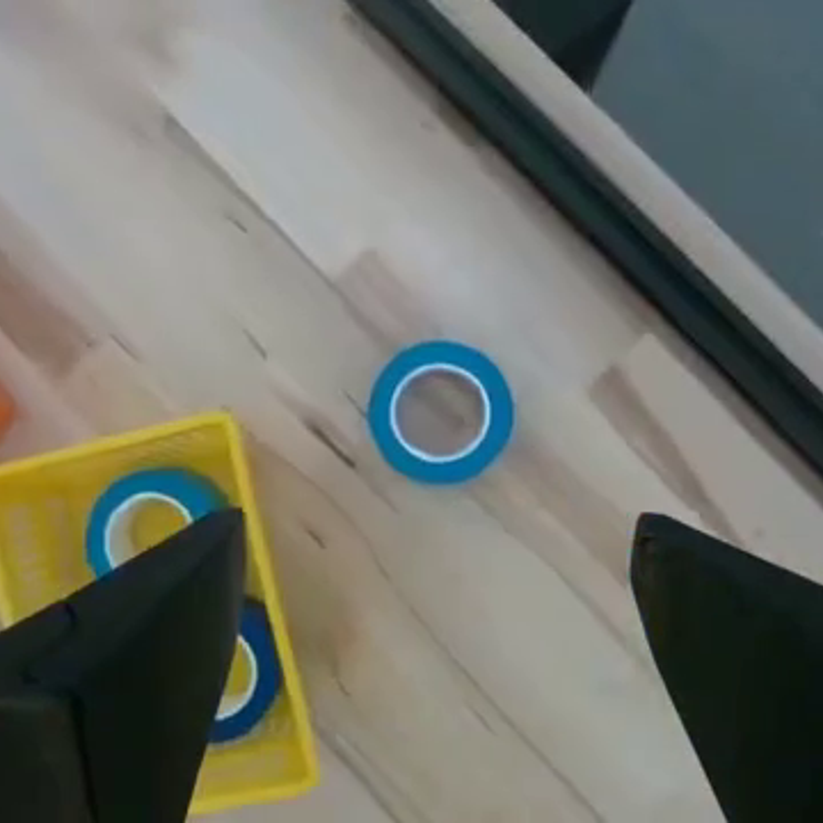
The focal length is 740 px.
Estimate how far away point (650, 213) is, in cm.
32.2
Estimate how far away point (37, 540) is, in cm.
32.0
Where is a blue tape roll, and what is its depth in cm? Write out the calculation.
Position in the image: (440, 355)
Opposite edges: (369, 412), (513, 412)
Apparent size = 513 - 369 = 144 px
Physical size ~ 6.1 cm
Distance from the camera = focal length * physical size / apparent size = 740 * 6.1 / 144 = 31.3 cm
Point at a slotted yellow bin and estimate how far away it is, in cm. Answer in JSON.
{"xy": [37, 492], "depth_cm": 32.5}
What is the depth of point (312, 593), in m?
0.34
